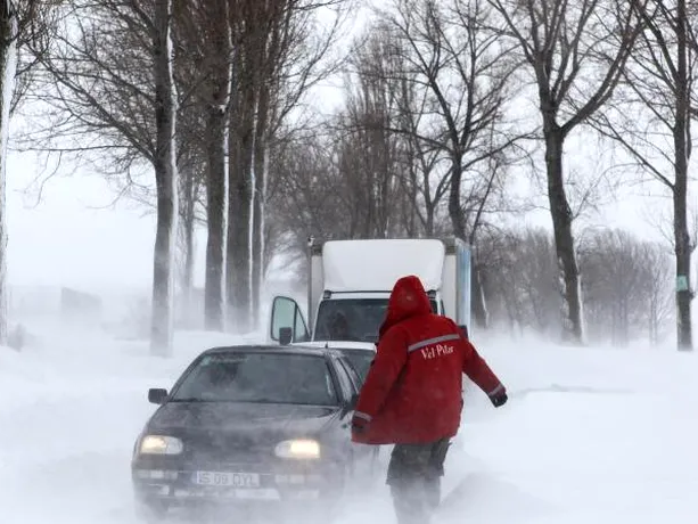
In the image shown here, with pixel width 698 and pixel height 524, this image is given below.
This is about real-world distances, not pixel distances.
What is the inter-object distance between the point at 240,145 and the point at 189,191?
1637 cm

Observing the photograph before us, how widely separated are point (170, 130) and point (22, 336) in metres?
4.57

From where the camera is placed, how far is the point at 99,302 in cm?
5809

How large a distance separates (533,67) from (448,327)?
26.0 m

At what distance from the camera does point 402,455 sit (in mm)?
6731

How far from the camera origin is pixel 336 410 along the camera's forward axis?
8.30m

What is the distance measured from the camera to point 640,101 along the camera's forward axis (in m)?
28.5

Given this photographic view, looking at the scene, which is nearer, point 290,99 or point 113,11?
point 113,11

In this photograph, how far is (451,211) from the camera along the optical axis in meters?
36.5

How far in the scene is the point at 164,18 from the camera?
19.3 metres

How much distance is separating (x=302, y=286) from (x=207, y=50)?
49169 mm

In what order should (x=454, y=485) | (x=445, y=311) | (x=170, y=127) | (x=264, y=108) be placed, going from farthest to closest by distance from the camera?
(x=264, y=108) > (x=170, y=127) > (x=445, y=311) > (x=454, y=485)

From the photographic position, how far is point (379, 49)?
131 ft

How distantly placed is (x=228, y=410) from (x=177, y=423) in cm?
42

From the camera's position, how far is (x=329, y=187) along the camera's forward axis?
47.3 m

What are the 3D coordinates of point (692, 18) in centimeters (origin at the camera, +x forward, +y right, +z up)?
(2487, 802, 567)

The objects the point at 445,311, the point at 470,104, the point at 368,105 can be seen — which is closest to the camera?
the point at 445,311

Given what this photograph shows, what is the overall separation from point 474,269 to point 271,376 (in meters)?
32.1

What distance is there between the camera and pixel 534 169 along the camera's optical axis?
34514 millimetres

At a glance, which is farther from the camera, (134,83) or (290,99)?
(290,99)

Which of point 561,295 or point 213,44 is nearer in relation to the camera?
point 213,44

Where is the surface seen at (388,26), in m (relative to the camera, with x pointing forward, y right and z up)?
(36.05, 1.35, 7.98)

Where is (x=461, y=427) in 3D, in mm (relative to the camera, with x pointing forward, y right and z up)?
(12243, 1298, -1907)
